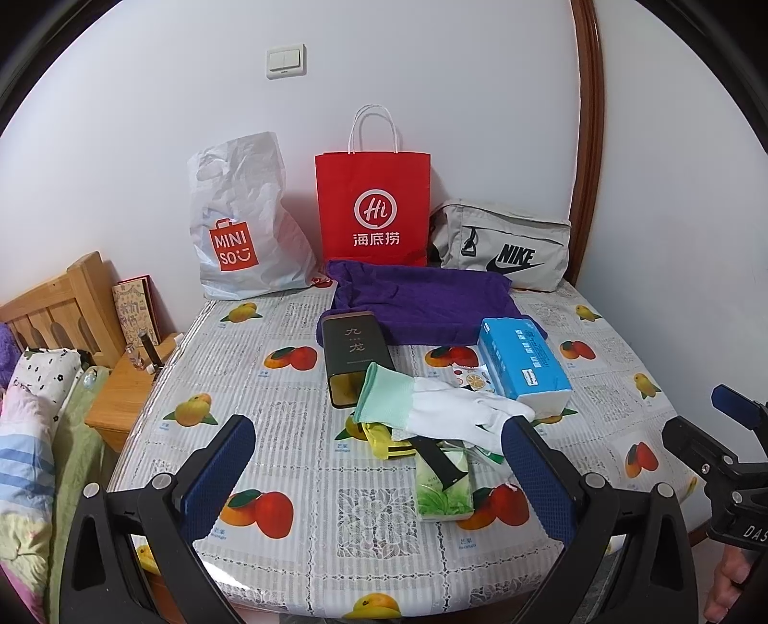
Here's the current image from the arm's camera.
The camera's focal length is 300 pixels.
[request] Is it true that the blue tissue pack at (523, 369) is anywhere but the left half of the image?
[reply] yes
[request] If you sort the mint-green cuff and the blue tissue pack at (523, 369) by negative x ascending, which is at index 0, the blue tissue pack at (523, 369) or the mint-green cuff?
[reply] the blue tissue pack
[request] If the screen darkens row by row starting at the bottom, which of the green tissue pack at (436, 505) or the mint-green cuff goes dark first?
[reply] the green tissue pack
